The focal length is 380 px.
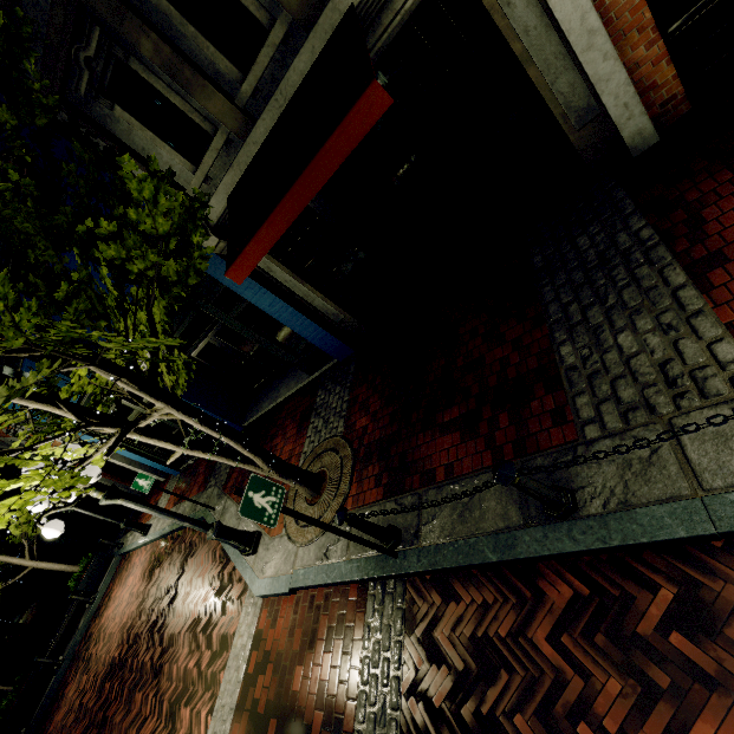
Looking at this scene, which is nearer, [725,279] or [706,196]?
[725,279]

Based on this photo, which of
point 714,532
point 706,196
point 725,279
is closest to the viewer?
point 714,532

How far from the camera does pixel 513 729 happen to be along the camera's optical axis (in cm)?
281

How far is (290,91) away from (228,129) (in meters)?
1.16

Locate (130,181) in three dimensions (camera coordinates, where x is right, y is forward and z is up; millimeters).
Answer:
(-2155, 3424, 1689)

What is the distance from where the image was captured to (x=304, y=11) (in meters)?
4.28

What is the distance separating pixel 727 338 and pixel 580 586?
224 cm

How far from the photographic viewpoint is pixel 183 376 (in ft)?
15.3

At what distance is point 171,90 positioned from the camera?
16.9ft

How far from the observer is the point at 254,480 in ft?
11.4

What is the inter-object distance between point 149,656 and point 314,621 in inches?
234

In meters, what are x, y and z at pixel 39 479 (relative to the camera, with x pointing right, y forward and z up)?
(-3.29, 3.79, -1.13)

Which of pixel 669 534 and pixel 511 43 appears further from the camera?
pixel 511 43

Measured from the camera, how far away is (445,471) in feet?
14.6

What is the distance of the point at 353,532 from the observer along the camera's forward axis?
505cm

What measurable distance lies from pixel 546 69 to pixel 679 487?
4731 millimetres

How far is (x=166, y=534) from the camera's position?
38.1ft

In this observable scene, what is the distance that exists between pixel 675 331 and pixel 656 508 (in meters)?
1.55

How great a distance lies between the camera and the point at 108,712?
8.28 m

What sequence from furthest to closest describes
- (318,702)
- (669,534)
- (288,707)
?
(288,707) → (318,702) → (669,534)

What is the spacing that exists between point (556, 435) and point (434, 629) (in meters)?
2.21

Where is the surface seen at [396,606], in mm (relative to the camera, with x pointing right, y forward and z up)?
(317, 4111, -2600)

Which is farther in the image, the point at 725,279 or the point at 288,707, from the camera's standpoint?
the point at 288,707
